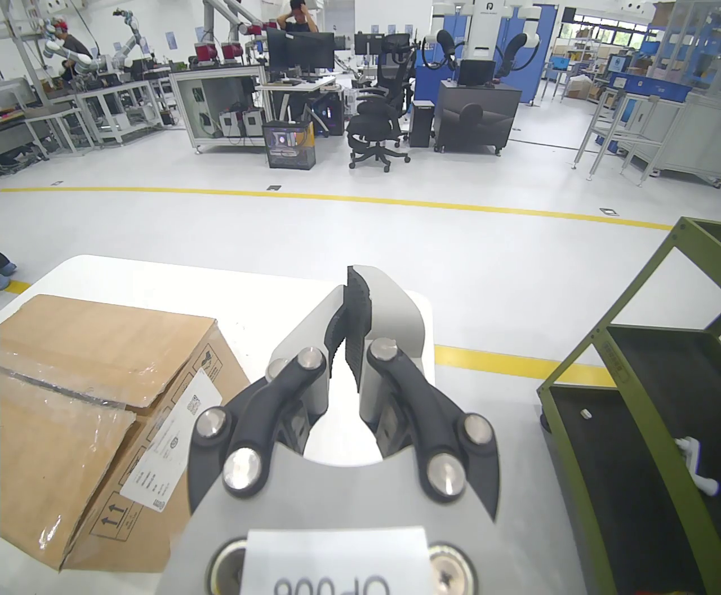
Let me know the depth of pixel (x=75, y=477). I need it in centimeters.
20.3 centimeters or so.
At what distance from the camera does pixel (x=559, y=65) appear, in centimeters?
I'd estimate 476.4 centimeters.
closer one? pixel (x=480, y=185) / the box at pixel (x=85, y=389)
That's the box at pixel (x=85, y=389).
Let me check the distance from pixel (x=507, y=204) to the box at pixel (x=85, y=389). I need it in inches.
Somewhere around 102.1 inches.
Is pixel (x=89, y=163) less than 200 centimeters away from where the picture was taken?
No
